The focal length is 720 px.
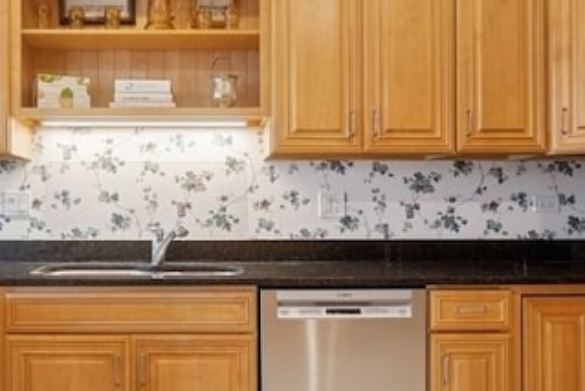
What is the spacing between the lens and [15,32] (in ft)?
9.02

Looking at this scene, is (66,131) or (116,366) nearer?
(116,366)

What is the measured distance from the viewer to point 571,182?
332 centimetres

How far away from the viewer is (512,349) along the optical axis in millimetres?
2647

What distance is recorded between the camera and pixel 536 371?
8.71 ft

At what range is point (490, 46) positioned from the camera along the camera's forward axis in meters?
2.91

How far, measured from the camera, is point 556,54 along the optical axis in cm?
291

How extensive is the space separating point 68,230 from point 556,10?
2175mm

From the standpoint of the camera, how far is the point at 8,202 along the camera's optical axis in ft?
10.0

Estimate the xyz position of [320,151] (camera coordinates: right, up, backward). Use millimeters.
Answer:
(103, 172, -2862)

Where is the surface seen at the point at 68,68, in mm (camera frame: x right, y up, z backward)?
(-977, 553, -3085)

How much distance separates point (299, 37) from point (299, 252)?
926 mm

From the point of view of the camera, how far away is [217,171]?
10.4 ft

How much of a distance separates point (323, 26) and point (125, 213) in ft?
3.79

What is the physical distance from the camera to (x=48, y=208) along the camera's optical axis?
10.1 feet

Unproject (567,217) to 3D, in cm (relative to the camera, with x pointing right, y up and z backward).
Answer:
(120, -10, -330)

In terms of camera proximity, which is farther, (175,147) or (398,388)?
(175,147)

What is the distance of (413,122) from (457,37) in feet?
1.22

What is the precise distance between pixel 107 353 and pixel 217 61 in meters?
1.36

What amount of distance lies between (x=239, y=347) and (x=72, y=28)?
145 cm
